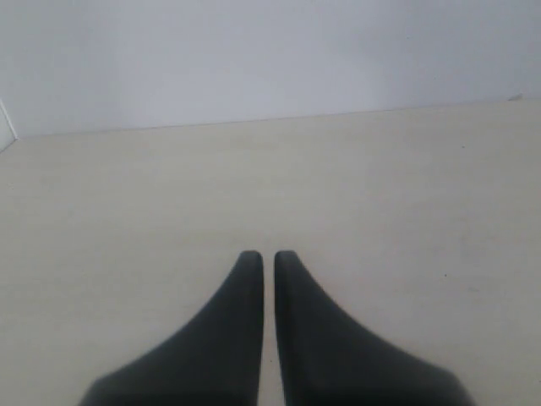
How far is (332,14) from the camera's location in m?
0.56

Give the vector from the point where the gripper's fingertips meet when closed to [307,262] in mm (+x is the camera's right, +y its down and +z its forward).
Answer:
(33, 39, 255)

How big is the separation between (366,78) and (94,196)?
0.41 meters

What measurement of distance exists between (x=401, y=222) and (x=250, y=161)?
0.21 meters

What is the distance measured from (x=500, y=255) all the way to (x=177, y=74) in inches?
18.32

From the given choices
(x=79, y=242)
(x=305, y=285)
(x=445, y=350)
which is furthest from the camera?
(x=79, y=242)

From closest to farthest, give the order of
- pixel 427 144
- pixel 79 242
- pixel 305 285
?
1. pixel 305 285
2. pixel 79 242
3. pixel 427 144

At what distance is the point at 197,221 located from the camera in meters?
0.44

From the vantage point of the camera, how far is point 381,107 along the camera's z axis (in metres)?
0.65

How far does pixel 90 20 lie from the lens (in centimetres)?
55.9

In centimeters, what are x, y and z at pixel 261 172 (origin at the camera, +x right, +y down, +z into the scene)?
(-0.9, -1.5, 51.8)

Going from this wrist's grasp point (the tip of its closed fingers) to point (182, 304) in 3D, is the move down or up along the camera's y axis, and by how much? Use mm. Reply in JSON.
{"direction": "down", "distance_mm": 68}

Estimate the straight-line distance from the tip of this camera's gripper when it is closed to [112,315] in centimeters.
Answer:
26.6

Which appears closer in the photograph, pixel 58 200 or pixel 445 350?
pixel 445 350

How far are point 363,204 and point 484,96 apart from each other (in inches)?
13.47

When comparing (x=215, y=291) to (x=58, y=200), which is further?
(x=58, y=200)

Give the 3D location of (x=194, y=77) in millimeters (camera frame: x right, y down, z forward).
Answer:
(-108, -156, 608)

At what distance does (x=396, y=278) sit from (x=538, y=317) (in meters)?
0.10

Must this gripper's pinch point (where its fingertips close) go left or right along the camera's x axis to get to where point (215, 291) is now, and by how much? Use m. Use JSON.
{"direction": "left", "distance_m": 0.047}

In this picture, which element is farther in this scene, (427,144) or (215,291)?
(427,144)

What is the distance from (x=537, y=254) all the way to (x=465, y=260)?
63 mm

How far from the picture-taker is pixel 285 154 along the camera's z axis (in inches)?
21.83

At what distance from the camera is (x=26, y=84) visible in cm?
61.2

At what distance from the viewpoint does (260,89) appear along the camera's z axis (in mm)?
622

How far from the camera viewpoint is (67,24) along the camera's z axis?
56.2 centimetres

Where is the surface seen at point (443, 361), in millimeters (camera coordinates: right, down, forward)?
(119, 120, 285)

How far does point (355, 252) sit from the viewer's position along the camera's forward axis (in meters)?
0.38
